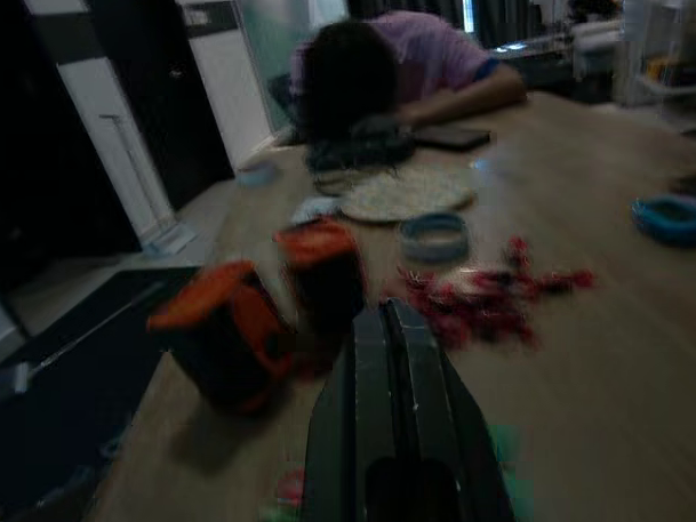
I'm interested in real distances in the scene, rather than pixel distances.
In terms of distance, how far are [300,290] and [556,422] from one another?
0.207 meters

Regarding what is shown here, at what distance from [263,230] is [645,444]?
1.698ft

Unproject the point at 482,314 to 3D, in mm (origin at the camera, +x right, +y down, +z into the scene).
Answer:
(110, 44, 375)

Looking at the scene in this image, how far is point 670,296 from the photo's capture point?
358 mm

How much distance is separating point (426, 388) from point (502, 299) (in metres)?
0.334

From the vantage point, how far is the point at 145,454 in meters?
0.332

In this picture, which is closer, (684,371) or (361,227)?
(684,371)

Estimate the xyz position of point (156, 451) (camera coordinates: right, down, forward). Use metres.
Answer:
(-0.138, 0.138, 0.332)

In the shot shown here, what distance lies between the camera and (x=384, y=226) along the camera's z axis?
584 mm

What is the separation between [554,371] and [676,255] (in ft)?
0.606

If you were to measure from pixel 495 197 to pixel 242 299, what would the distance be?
0.383m

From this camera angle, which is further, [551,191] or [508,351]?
[551,191]

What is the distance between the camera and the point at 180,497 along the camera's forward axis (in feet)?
0.967

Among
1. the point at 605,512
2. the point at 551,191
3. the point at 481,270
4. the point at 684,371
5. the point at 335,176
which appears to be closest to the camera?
the point at 605,512

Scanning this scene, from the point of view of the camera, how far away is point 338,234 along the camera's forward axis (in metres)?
0.385

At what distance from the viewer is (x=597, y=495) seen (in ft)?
0.790

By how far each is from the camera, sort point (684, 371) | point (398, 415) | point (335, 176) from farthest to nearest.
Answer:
point (335, 176), point (684, 371), point (398, 415)

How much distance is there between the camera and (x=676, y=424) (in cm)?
26.5

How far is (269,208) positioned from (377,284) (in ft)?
1.077

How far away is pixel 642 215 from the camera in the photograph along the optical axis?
43.8 cm

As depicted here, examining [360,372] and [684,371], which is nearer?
[360,372]

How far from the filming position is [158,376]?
40.6 centimetres

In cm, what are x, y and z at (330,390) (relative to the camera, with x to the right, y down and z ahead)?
(-0.3, 2.2, 7.9)
